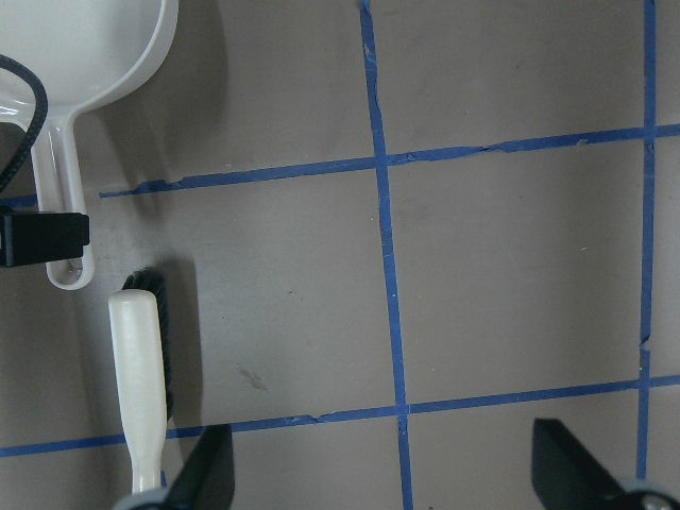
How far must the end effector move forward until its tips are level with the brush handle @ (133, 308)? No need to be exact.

Approximately 237 mm.

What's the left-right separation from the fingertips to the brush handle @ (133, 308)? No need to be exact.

Left: 181 mm.

